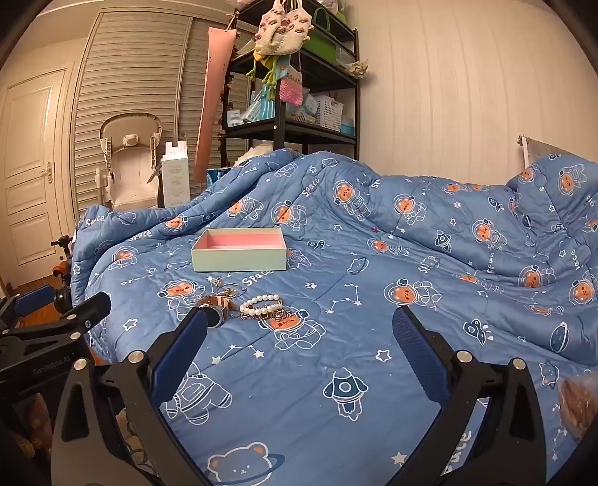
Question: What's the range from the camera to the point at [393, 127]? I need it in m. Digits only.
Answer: 1.306

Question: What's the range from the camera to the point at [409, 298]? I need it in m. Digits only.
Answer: 0.372

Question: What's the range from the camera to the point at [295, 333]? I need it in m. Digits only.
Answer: 0.301

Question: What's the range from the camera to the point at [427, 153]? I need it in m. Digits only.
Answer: 1.205

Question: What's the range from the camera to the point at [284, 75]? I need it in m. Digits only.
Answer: 0.806

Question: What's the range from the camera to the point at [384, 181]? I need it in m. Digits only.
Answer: 0.691

